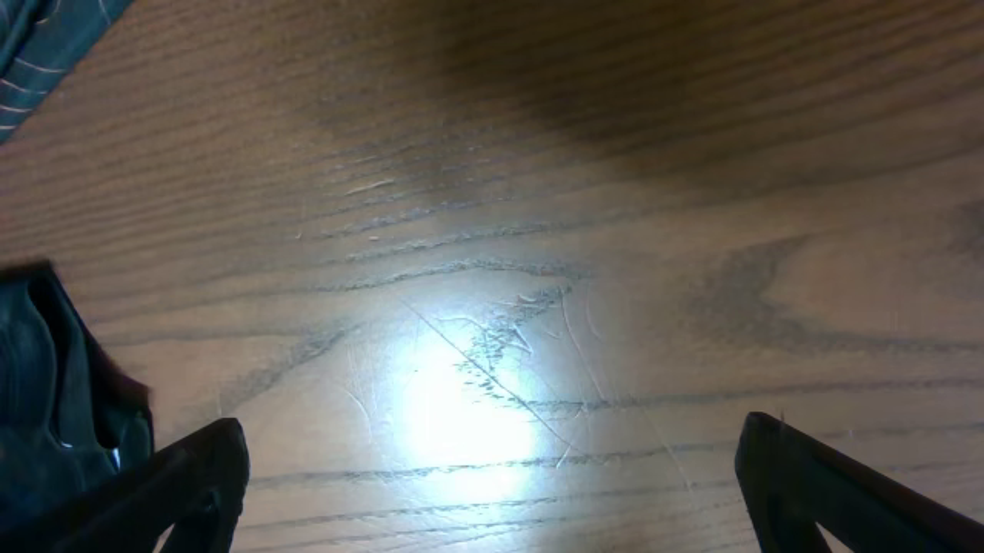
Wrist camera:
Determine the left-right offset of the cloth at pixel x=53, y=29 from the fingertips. Left by 14.4 cm.
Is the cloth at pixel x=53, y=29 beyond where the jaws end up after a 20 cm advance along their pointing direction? No.
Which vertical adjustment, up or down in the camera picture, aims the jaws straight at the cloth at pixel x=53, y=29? Up.
